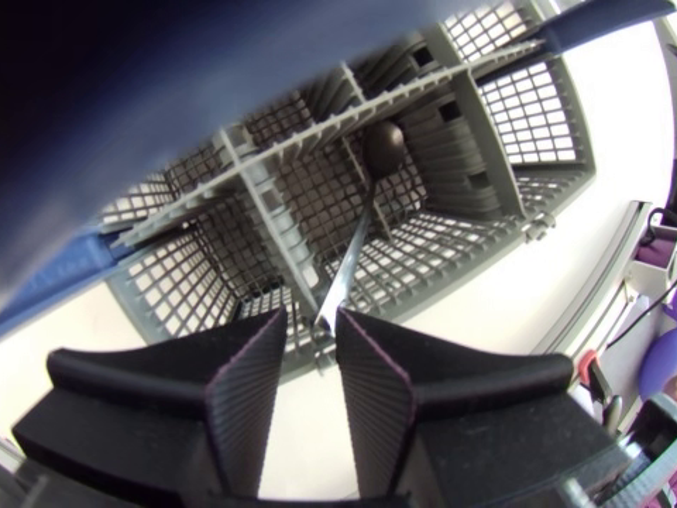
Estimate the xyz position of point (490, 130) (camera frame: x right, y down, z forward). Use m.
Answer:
(0.069, -0.053, 0.124)

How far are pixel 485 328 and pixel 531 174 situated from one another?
158mm

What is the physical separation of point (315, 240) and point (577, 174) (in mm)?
175

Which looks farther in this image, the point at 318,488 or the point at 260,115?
the point at 318,488

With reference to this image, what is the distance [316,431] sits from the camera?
26.3cm

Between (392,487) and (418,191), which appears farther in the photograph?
(418,191)

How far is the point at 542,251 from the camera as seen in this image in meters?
0.267

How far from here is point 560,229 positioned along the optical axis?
26.7 centimetres

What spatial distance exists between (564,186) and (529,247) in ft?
0.481

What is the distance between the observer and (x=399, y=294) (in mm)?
133

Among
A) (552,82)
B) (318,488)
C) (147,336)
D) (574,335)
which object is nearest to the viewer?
(147,336)

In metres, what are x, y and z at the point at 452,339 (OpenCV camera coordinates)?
(0.101, 0.076, 0.265)

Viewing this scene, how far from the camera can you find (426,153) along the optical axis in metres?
0.183

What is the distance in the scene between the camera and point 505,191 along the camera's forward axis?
134mm

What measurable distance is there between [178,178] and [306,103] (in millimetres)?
101

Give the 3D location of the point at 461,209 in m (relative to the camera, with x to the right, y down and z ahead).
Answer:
(0.070, -0.024, 0.171)

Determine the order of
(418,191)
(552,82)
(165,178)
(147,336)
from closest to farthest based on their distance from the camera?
(147,336)
(552,82)
(165,178)
(418,191)

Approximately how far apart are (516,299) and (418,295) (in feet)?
0.668

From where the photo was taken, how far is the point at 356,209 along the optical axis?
0.738ft

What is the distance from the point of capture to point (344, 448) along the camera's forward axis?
0.274 meters

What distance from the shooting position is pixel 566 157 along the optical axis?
0.143 m

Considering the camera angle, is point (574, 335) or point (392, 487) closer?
point (392, 487)

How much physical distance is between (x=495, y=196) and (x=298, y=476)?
31.3 cm
